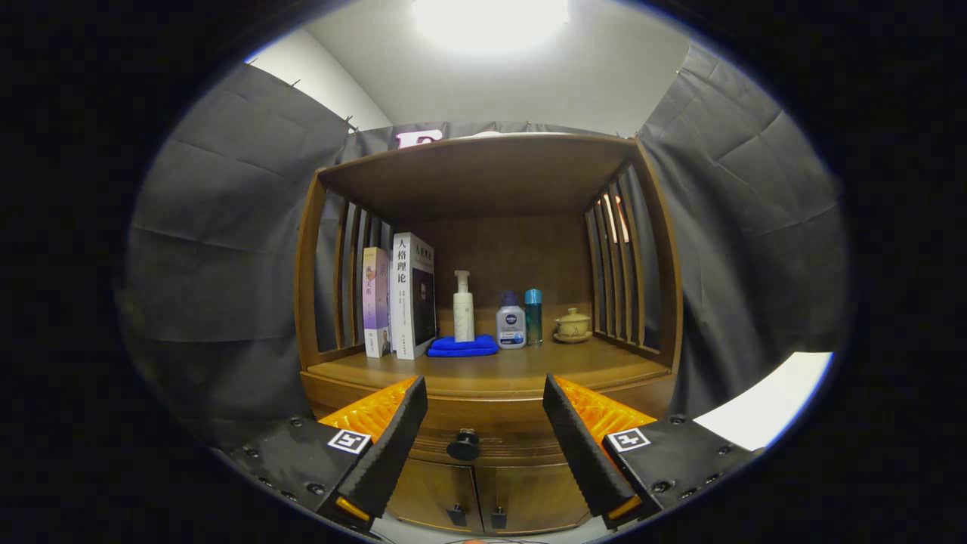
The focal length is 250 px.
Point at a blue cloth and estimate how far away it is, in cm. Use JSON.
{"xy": [444, 348], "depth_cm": 44.9}
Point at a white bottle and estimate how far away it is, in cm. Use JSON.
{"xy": [461, 297], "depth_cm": 51.9}
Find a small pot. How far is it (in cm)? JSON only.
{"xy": [572, 323], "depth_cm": 50.3}
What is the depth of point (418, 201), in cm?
50.7
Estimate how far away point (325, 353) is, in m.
0.34
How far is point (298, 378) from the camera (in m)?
0.62
